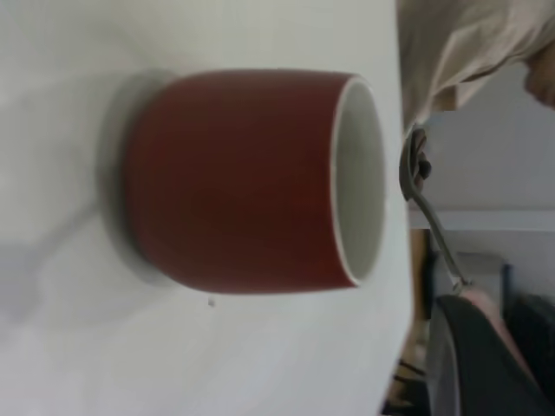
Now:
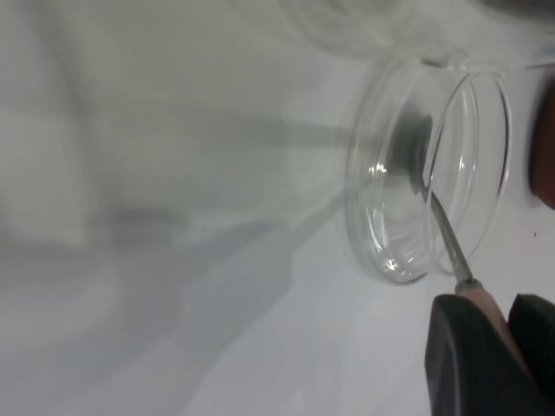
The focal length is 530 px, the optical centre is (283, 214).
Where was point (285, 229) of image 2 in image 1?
out of view
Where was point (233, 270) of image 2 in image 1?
out of view
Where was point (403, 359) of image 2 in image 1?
out of view
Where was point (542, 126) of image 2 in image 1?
[127, 181]
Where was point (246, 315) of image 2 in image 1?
out of view
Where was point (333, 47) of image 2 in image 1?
out of view
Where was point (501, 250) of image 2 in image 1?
[133, 361]
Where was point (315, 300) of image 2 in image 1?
out of view
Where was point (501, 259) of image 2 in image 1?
[142, 369]
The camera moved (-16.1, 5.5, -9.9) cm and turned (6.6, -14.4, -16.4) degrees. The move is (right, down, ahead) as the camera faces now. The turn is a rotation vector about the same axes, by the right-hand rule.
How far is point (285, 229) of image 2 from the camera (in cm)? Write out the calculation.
Same point in image 1: out of view, so can't triangulate
Estimated depth ≈ 16.4 cm
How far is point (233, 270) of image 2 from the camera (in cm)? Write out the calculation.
Same point in image 1: out of view, so can't triangulate
Estimated depth ≈ 15.0 cm
